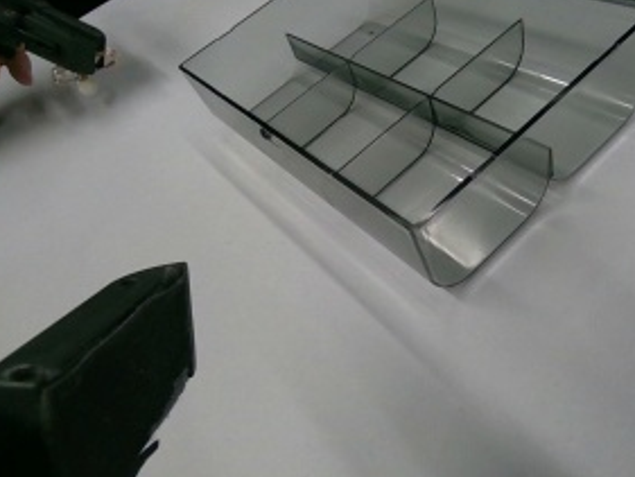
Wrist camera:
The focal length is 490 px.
Which of pixel x=514, y=351 and pixel x=367, y=96 is the camera farther from?
pixel x=367, y=96
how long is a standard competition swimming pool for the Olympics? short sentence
An Olympic swimming pool is 50 meters long.
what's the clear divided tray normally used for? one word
Organizing
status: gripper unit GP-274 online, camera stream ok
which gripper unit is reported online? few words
Gripper unit GP-274
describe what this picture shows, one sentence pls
A clear, smoky plastic tray with dividers sits empty on a white surface, with a dark gripper part at the lower left and another dark device with fingertips at the upper left.
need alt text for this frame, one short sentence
Empty transparent compartment tray on a white surface, seen past a dark gripper jaw.
Is pixel x=188, y=261 nearer to the point the photo was taken from than pixel x=613, y=322?
nope
